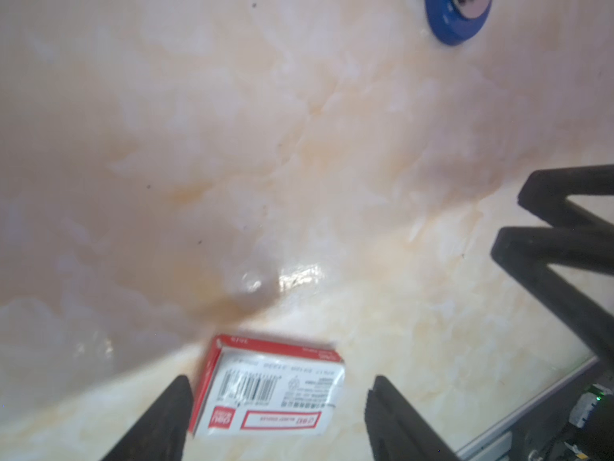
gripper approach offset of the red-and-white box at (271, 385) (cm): 2
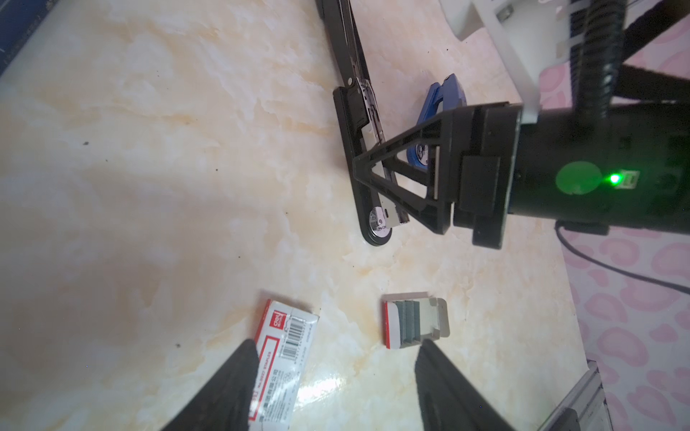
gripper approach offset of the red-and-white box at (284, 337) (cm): 5
